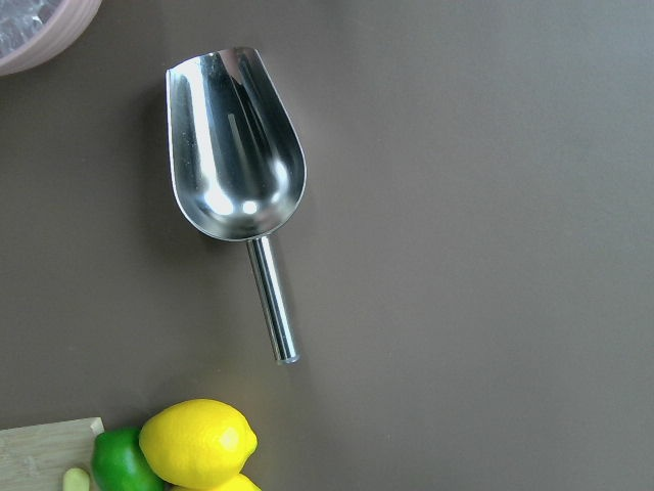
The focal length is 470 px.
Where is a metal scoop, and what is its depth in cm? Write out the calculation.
Position in the image: (237, 159)
Edge pixels: (183, 213), (299, 201)
Apparent size = sqrt((299 - 183)**2 + (213 - 201)**2) = 117 px
True size ~ 8.4 cm
Depth = focal length * true size / apparent size = 470 * 8.4 / 117 = 33.7 cm
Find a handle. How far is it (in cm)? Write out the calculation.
Position in the image: (260, 250)
Edge pixels: (257, 239), (288, 362)
Apparent size = sqrt((288 - 257)**2 + (362 - 239)**2) = 127 px
True size ~ 9.2 cm
Depth = focal length * true size / apparent size = 470 * 9.2 / 127 = 34.0 cm
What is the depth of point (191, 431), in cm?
36.0
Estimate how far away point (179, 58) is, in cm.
36.5
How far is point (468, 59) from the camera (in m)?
0.367
